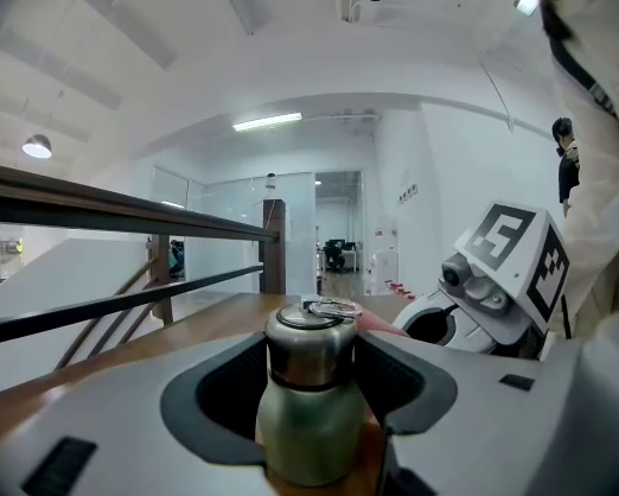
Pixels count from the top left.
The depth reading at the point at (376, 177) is 11.0 feet.
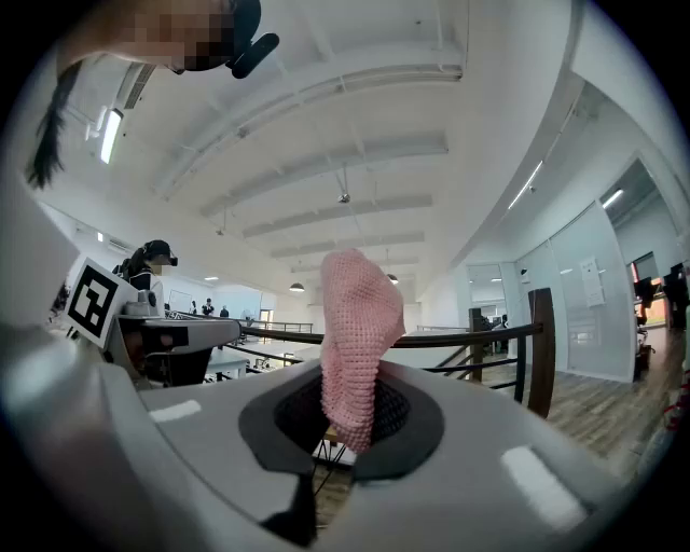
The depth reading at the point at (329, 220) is 14.8 feet.
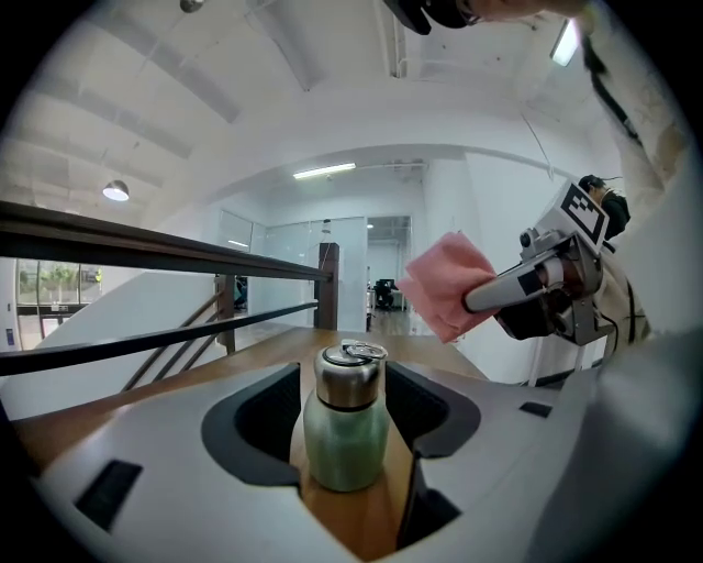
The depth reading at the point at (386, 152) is 4.6 feet.
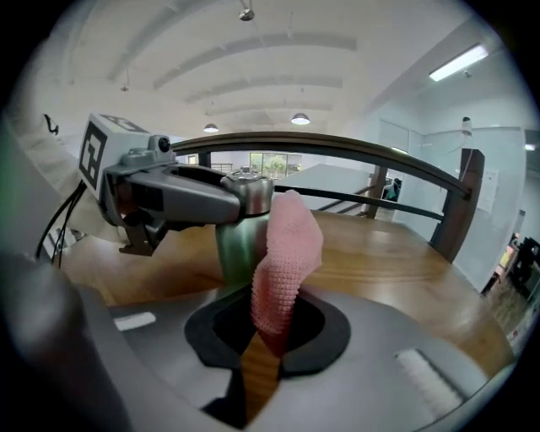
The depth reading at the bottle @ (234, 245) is 0.4 feet.
